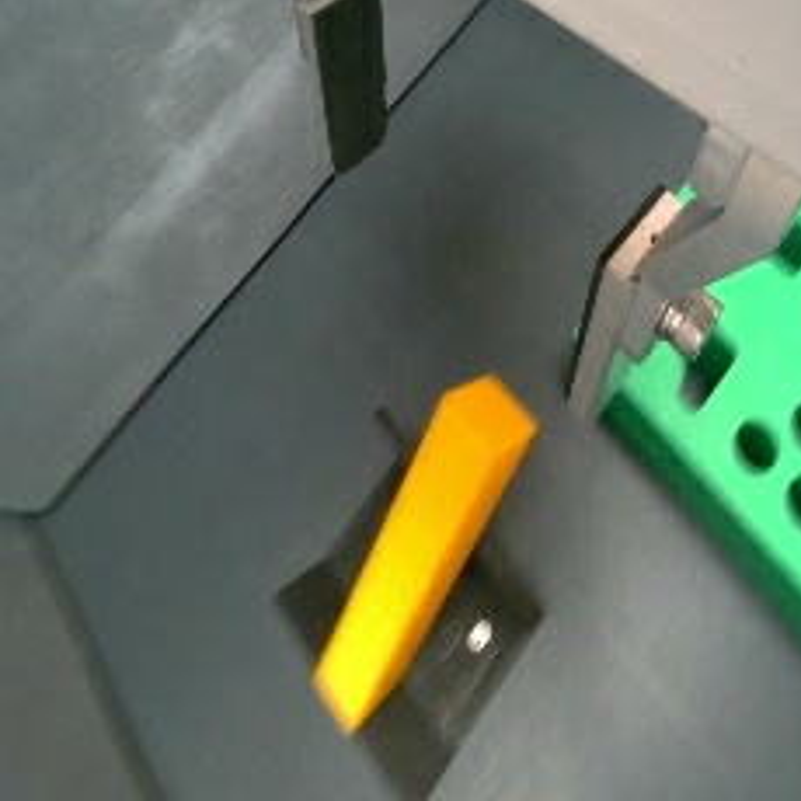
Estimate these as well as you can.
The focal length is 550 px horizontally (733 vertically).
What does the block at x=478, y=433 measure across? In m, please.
The breadth of the block at x=478, y=433 is about 0.039 m.
